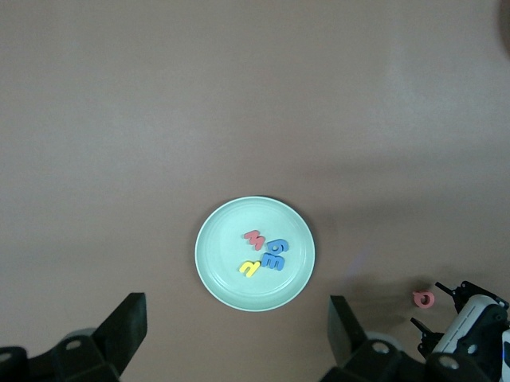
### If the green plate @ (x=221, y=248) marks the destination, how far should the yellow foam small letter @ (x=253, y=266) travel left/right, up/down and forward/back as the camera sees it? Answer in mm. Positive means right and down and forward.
(-55, -30, 1)

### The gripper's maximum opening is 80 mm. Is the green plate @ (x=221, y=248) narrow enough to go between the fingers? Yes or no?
No.

